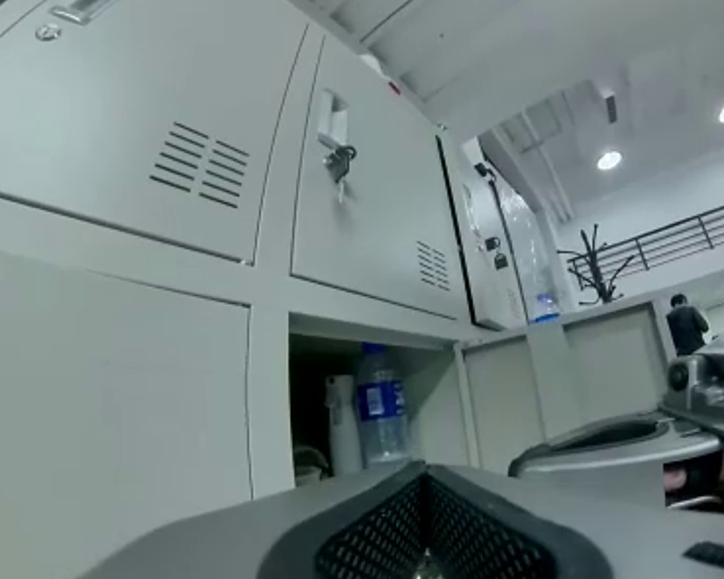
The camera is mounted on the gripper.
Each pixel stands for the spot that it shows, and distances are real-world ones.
Distance (point (x=442, y=97), point (x=354, y=548)): 186.2 centimeters
depth to point (x=544, y=189): 477.6 centimeters
distance from camera to point (x=442, y=97): 146.6 centimeters
direct distance point (x=558, y=466)–point (x=603, y=136): 571.8 centimeters
est. distance point (x=544, y=189) to point (x=210, y=305): 607.2 centimeters
